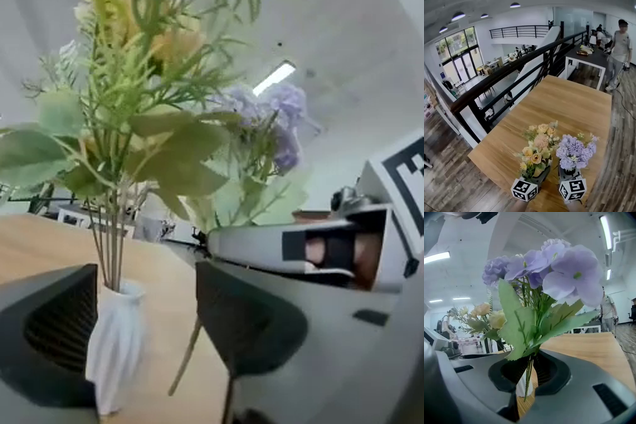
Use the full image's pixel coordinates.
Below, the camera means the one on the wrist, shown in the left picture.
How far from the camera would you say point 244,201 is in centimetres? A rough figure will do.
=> approx. 18 centimeters
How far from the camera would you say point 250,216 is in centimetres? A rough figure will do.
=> approx. 18 centimeters
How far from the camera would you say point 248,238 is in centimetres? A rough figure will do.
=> approx. 15 centimeters
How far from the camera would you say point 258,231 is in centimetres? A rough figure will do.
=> approx. 15 centimeters
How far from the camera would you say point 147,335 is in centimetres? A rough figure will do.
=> approx. 27 centimeters
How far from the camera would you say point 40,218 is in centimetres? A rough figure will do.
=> approx. 67 centimeters
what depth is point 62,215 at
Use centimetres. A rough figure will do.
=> approx. 136 centimeters
